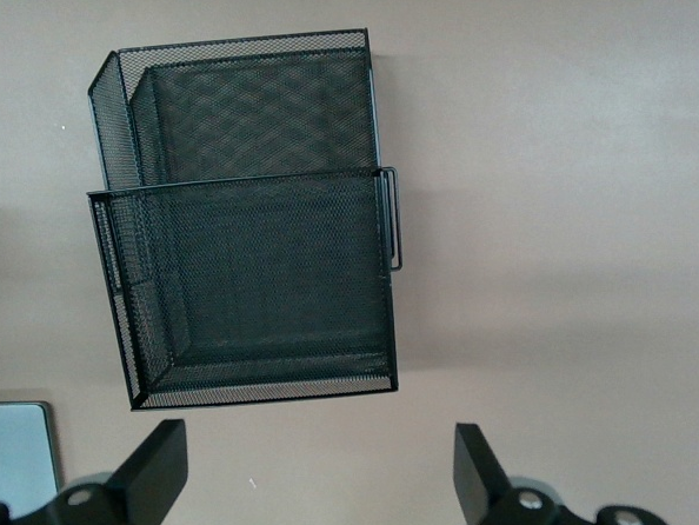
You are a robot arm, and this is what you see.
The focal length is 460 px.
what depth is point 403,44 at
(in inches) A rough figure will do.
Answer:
20 inches
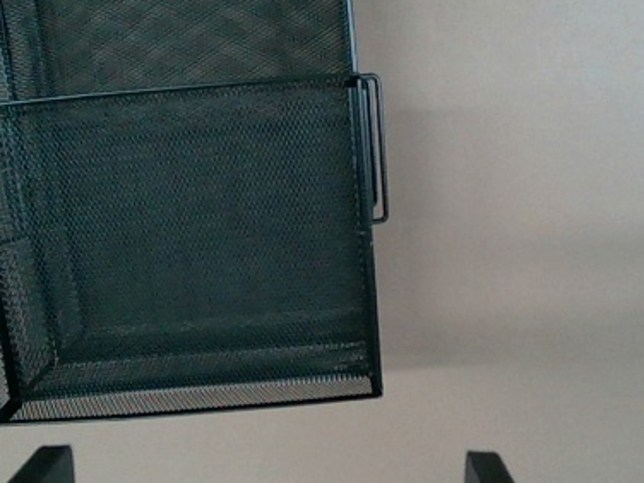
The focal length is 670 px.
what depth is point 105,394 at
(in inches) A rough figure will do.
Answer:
17 inches
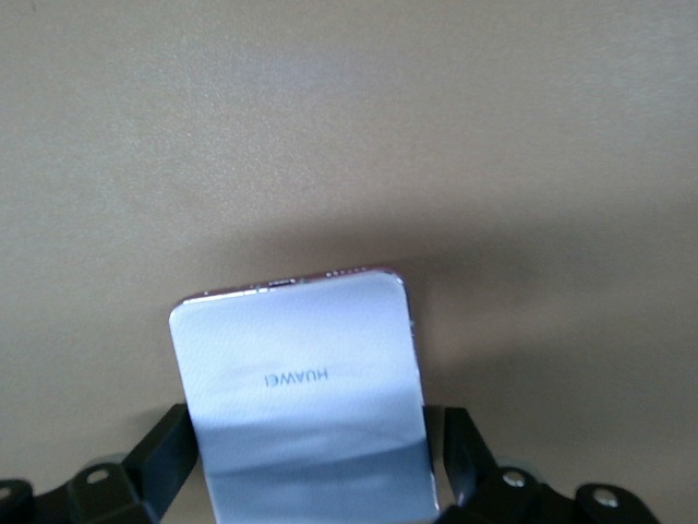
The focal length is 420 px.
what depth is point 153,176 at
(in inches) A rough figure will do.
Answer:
6 inches
